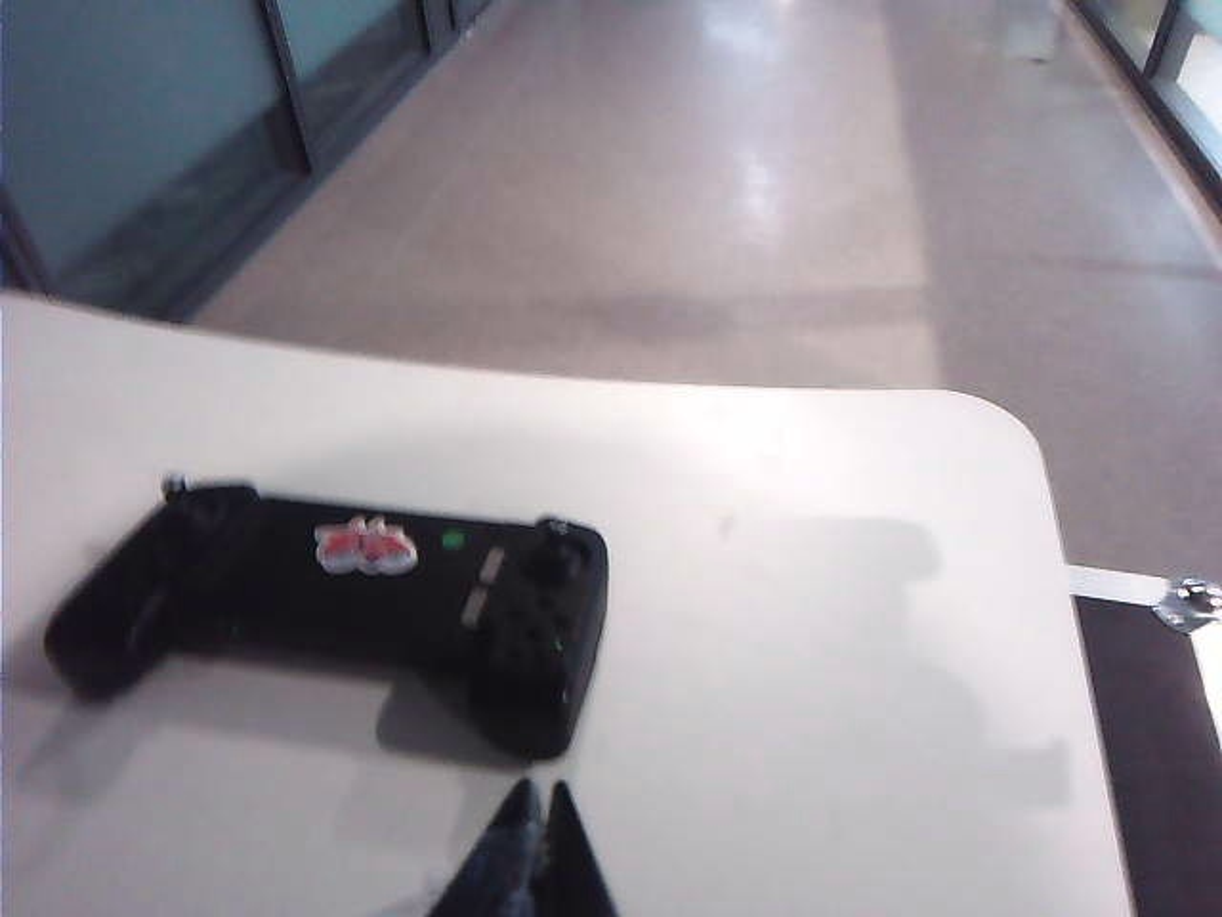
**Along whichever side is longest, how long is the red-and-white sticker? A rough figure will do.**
0.04 m.

